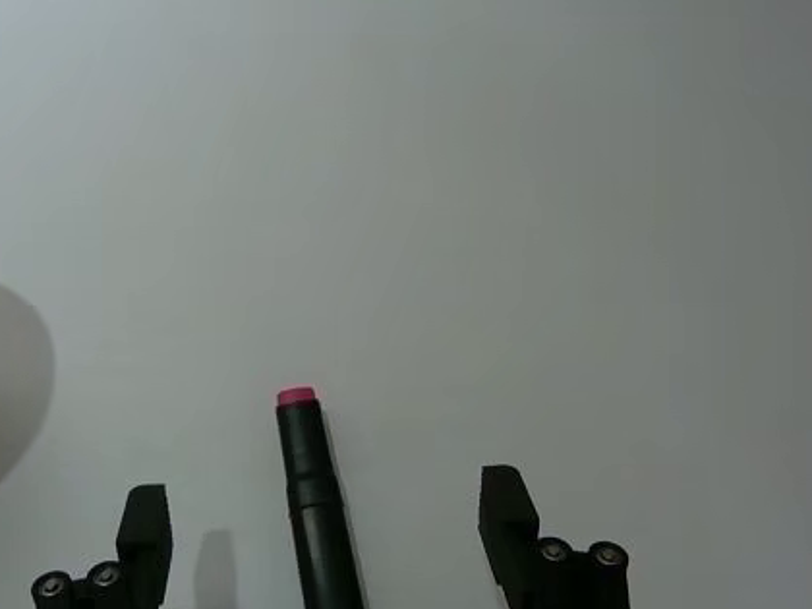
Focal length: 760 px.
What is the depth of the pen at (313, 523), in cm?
20.7
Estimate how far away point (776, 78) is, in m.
0.324
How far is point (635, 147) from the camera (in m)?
0.306
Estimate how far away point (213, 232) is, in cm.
28.7
